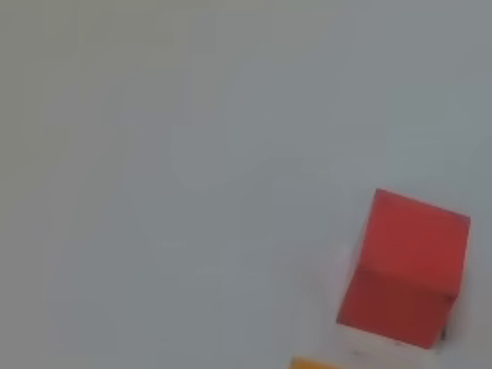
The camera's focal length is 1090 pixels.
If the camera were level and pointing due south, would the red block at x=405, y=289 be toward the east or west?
west
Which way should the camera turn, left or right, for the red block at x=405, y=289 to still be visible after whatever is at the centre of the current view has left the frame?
right
